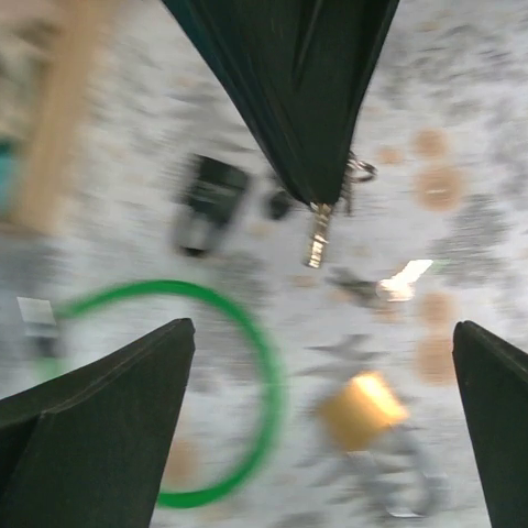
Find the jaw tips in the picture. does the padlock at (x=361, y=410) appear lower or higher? lower
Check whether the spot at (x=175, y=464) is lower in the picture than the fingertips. yes
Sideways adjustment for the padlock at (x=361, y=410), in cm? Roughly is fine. right by 3 centimeters
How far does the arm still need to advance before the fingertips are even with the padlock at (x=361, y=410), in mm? 70 millimeters
